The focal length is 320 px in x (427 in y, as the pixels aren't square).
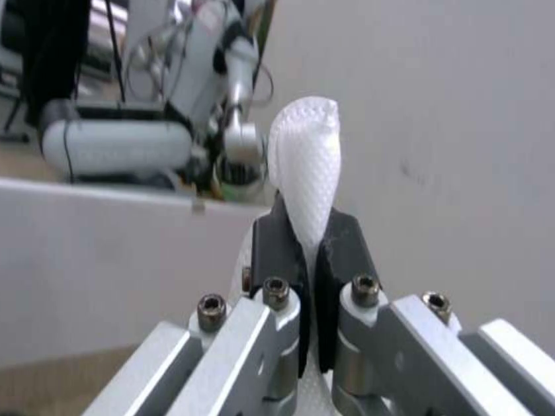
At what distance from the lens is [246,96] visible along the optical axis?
3.920 feet

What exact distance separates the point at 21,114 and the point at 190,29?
1.543 m

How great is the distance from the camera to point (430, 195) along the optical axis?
1.405 m

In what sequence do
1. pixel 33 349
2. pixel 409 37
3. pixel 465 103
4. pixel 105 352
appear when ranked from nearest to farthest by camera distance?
1. pixel 33 349
2. pixel 105 352
3. pixel 465 103
4. pixel 409 37

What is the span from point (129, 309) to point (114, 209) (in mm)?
264

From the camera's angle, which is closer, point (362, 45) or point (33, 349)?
point (33, 349)

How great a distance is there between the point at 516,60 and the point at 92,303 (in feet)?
5.131

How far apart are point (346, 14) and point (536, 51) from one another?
0.941m

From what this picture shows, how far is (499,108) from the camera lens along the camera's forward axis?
1.232m

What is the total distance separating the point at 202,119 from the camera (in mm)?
1422

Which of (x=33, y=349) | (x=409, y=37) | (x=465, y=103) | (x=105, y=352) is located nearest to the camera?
(x=33, y=349)

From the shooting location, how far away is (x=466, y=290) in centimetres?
127.3

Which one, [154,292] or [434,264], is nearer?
[154,292]

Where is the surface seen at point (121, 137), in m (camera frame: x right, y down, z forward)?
(-0.580, -0.197, 1.183)

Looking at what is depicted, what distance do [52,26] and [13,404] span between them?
177.9 cm

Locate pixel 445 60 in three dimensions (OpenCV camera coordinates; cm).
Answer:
(71.9, -47.5, 139.7)

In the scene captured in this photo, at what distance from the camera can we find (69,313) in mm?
885

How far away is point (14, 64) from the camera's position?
7.281 feet

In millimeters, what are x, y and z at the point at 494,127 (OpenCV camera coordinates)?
(825, -229, 1242)

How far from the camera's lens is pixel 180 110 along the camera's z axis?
134.9 centimetres

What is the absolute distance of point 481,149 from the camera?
126.9 cm

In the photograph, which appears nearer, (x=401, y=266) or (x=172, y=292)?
(x=172, y=292)

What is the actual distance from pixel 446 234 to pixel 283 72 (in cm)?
137.9
